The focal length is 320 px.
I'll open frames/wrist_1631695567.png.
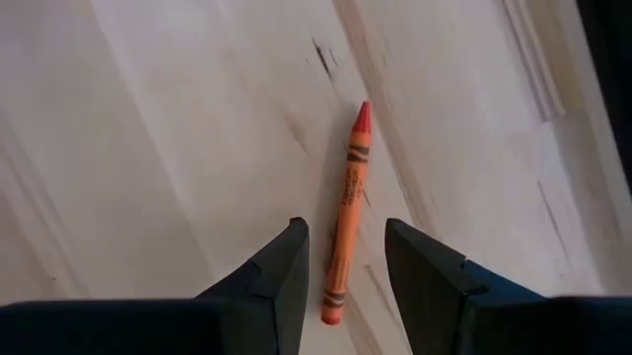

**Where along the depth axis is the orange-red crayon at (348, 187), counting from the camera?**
126 mm.

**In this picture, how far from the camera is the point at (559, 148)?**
135 mm.

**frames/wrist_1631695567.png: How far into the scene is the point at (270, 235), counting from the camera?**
133 mm.

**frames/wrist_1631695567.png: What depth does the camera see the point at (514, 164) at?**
134 mm.

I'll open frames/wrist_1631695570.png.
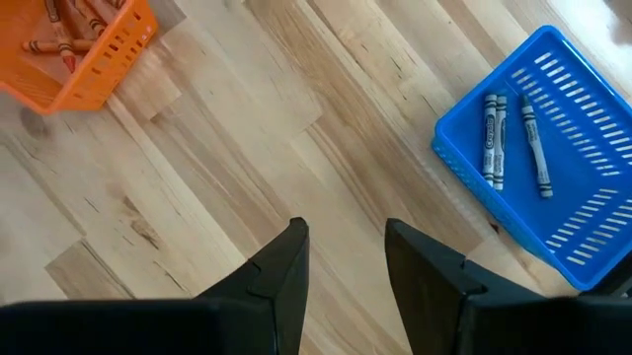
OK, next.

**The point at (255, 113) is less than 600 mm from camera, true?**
Yep.

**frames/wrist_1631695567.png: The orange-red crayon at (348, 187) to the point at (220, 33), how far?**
77 mm.

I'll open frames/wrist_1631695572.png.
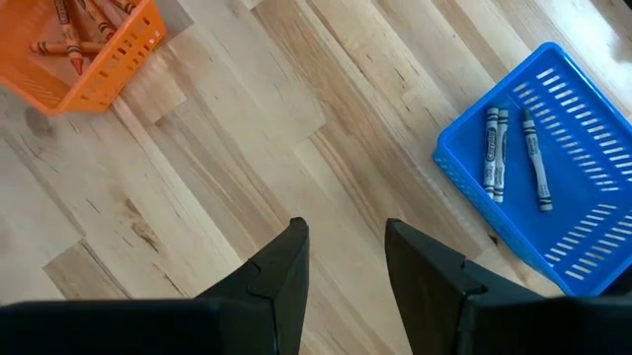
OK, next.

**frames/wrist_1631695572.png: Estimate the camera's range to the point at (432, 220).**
272 mm.

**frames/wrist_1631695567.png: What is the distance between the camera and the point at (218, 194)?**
130 mm.

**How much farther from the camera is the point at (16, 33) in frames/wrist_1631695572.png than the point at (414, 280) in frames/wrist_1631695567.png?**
181 mm.

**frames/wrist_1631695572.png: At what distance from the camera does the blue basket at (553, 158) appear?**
274 mm.

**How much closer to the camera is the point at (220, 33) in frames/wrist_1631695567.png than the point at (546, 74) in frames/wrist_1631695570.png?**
119 mm.

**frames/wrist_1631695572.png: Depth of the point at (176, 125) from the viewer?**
268 mm.

